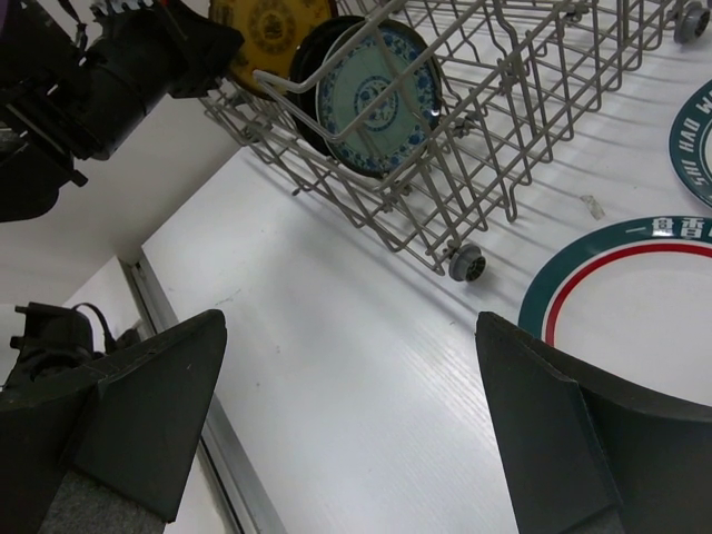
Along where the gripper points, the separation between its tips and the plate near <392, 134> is 12.7 inches.
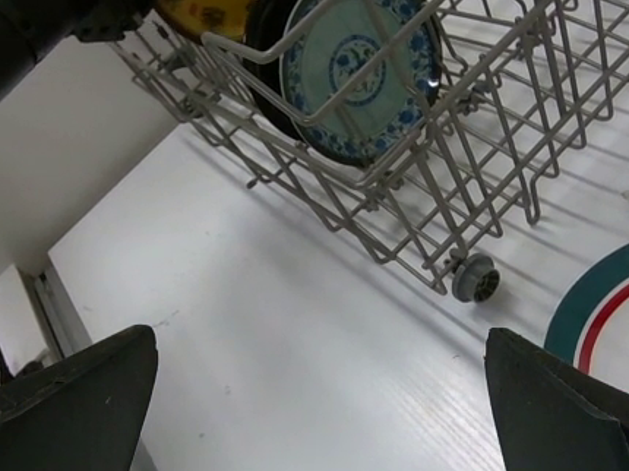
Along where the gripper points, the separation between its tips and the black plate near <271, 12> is 13.2 inches.
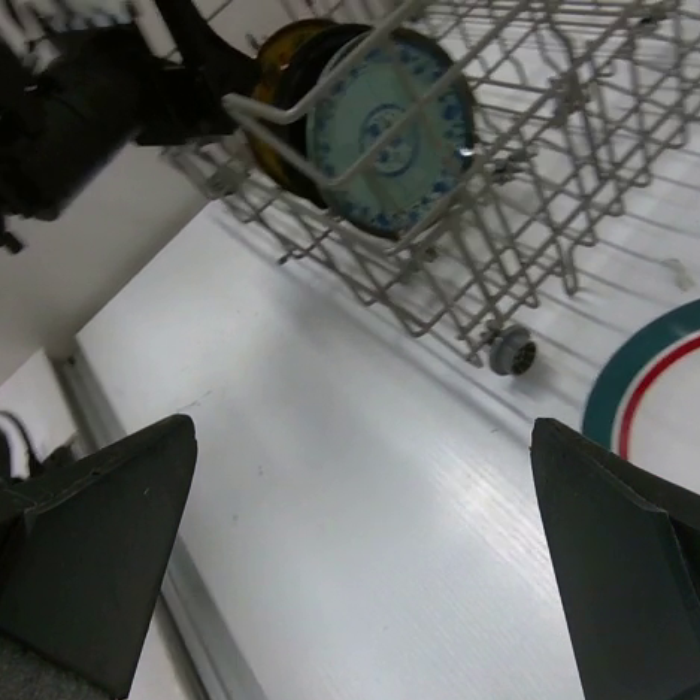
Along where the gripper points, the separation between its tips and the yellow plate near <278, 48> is 15.8 inches.
